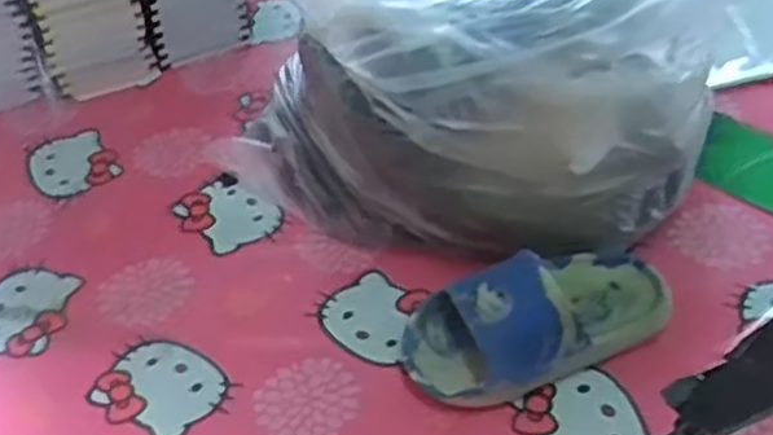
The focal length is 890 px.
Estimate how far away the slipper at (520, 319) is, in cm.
56.2
